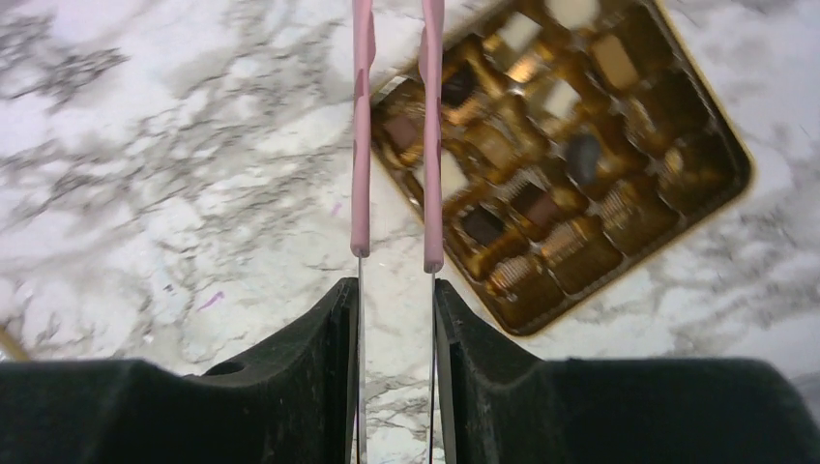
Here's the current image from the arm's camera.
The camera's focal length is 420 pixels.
> the chocolate at (483, 224) broader than 6 centimetres
(Y/N)
N
